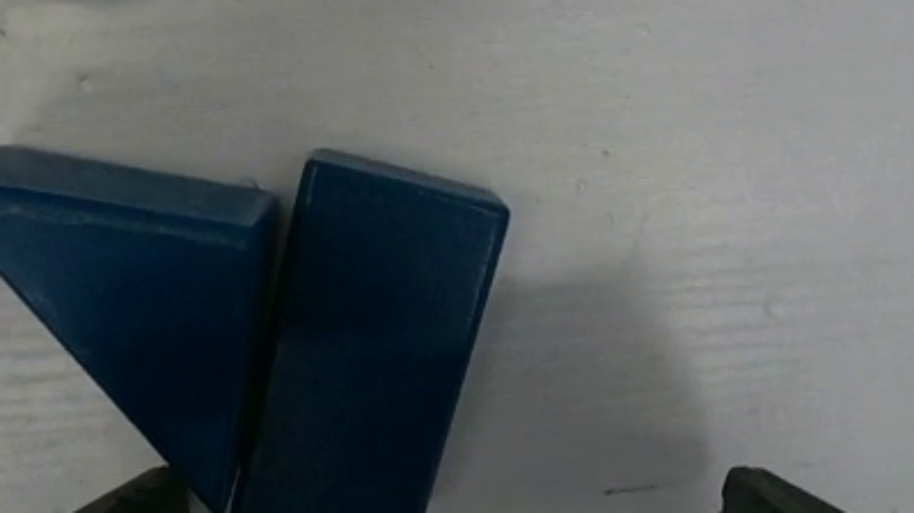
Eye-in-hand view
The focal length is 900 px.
> Give the horizontal offset in the image from the fingertips to the dark blue block at [143, 269]. Measure in m.
left: 0.039
